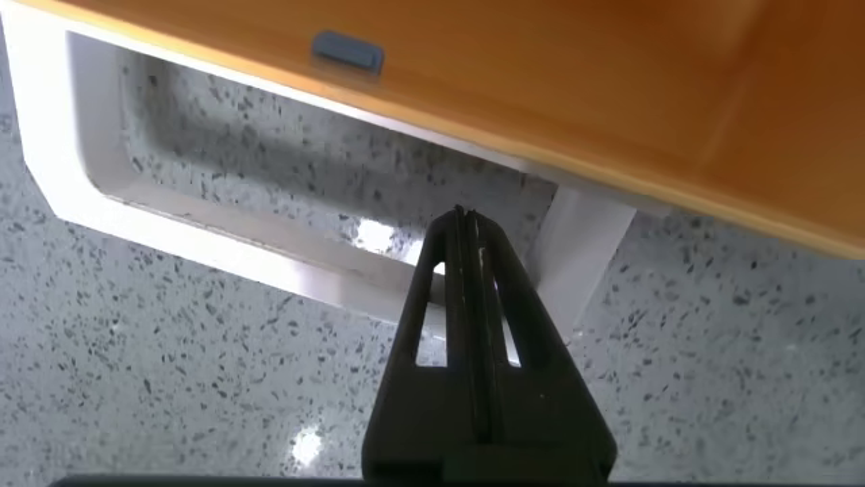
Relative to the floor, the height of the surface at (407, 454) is 90 millimeters.
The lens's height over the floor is 138 millimeters.
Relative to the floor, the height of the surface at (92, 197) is 28 millimeters.
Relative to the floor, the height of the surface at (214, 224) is 24 millimeters.
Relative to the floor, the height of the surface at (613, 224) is 19 millimeters.
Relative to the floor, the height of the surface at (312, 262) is 27 millimeters.
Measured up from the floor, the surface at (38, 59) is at 33 millimeters.
